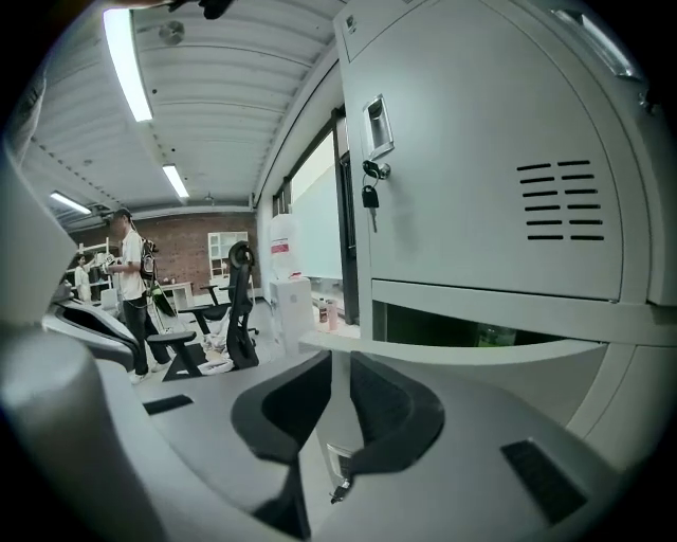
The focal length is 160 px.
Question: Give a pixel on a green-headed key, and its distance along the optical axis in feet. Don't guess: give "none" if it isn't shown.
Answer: none

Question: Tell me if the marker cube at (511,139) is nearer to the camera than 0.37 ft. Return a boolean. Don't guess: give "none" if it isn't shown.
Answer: none

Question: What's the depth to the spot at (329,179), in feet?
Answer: 5.4

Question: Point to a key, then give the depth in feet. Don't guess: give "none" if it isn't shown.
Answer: (370,196), 0.5 ft

